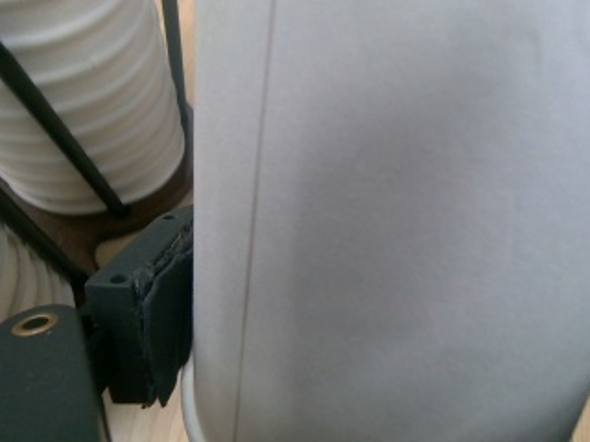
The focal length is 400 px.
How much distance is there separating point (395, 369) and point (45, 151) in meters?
0.153

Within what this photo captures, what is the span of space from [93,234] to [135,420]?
3.44 inches

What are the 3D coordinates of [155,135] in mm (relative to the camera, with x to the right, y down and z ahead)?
(-62, -39, 185)

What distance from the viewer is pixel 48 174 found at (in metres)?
0.170

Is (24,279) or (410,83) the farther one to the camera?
(24,279)

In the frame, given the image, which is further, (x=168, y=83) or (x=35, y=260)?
(x=168, y=83)

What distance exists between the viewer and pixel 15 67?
0.385 feet

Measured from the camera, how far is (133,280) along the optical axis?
7.1 cm

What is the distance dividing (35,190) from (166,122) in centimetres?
6.3

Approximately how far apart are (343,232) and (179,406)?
0.159m

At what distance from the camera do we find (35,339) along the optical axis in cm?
6.4

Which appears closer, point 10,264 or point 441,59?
point 441,59

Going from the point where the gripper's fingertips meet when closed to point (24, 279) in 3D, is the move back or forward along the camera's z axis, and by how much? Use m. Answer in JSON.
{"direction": "forward", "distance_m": 0.033}

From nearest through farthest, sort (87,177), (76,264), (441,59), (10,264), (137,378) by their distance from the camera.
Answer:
(441,59)
(137,378)
(10,264)
(87,177)
(76,264)

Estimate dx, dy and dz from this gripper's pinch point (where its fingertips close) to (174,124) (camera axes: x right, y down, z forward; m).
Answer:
(-0.078, -0.050, 0.092)

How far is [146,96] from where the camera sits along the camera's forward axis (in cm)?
16.7

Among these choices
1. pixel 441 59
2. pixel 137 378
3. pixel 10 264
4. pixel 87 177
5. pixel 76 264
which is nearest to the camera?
pixel 441 59

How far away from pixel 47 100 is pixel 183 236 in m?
0.082

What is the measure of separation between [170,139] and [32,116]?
0.235 ft

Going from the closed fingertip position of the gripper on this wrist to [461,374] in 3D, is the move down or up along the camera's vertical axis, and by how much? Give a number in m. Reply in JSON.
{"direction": "down", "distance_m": 0.021}

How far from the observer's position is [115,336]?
0.072m

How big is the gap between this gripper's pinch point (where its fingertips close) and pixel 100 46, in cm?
10.2

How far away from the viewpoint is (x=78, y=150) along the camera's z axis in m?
0.154

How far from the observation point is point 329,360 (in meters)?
0.061

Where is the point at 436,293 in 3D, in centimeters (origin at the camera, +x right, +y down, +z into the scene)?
(1.9, 1.0, 5.4)

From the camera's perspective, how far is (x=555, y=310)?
0.174 feet

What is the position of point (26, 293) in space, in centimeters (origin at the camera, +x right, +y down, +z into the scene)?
(-9.1, 2.5, 14.4)
